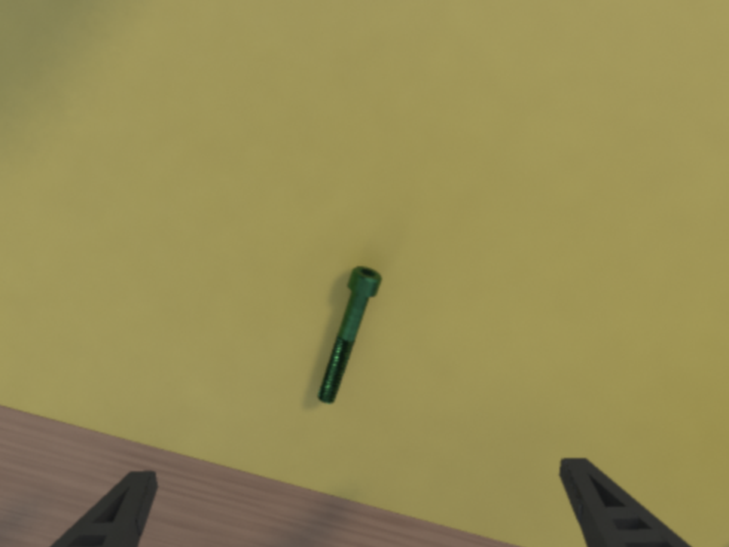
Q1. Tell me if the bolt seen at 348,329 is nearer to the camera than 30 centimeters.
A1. Yes

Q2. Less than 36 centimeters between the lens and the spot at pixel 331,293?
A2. Yes

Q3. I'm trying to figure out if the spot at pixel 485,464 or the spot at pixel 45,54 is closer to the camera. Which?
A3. spot at pixel 45,54

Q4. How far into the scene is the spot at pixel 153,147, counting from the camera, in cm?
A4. 17.3

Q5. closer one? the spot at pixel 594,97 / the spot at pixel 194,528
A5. spot at pixel 594,97

